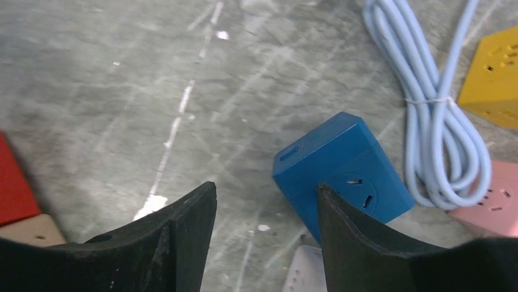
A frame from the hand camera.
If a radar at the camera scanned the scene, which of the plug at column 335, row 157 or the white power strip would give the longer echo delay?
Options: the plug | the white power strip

the white power strip

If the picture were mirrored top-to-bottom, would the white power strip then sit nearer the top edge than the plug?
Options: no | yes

yes

